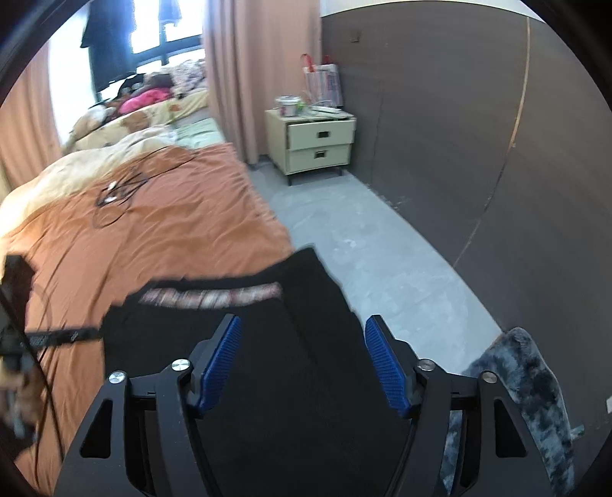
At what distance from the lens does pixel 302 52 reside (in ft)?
3.664

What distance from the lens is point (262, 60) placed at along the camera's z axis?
109.7 centimetres
